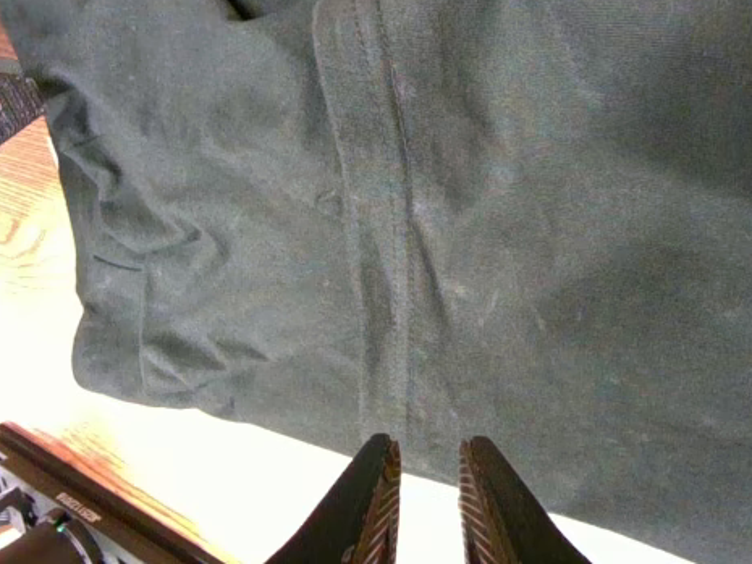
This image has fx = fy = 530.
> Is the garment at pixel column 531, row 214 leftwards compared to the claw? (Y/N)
N
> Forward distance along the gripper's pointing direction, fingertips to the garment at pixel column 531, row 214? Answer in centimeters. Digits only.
9.5
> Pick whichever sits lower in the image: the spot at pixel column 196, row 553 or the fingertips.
the spot at pixel column 196, row 553
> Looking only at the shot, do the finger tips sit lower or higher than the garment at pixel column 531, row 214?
lower
